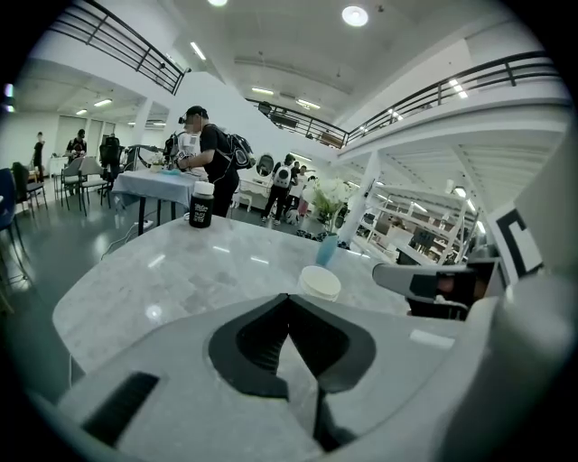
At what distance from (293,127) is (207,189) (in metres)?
5.19

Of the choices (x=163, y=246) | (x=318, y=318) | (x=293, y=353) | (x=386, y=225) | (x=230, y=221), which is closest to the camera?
(x=318, y=318)

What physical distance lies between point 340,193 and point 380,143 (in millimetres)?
3190

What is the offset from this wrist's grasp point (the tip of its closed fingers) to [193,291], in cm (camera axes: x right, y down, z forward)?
(-19.5, 7.2, 11.1)

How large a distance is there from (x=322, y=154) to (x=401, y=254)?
156.59 inches

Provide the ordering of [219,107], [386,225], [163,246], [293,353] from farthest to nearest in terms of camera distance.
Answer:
[219,107] → [386,225] → [163,246] → [293,353]

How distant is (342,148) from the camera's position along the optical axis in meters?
4.14

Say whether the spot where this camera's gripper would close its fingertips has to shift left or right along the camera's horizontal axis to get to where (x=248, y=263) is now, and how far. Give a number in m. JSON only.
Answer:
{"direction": "left", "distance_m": 0.121}

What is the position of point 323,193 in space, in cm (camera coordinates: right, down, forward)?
(10.0, -9.8, 38.4)

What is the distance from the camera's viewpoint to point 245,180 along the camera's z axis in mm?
3108

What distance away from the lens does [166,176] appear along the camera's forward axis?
977mm

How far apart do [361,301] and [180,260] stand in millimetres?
500

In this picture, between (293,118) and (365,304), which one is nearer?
(365,304)

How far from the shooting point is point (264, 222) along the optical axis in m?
2.96

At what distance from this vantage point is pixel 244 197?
3.22m

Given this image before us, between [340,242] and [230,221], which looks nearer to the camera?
[230,221]

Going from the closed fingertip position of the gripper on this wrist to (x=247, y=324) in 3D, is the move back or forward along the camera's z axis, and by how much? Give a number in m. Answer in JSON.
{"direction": "back", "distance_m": 0.048}

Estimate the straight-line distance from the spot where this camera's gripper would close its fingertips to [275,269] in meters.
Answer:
0.28

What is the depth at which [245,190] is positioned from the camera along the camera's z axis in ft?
10.45

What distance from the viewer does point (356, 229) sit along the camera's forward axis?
291.7 cm

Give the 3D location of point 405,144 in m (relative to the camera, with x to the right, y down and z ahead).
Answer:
(2.060, -1.458, 1.753)

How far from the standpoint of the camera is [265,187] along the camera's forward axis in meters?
3.20

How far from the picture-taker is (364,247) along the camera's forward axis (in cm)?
263.5

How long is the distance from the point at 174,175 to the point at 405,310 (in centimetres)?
191.4

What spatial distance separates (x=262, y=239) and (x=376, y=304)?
46.0cm

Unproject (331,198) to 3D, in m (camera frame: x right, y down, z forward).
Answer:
(0.123, -0.082, 0.382)

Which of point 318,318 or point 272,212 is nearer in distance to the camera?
point 318,318
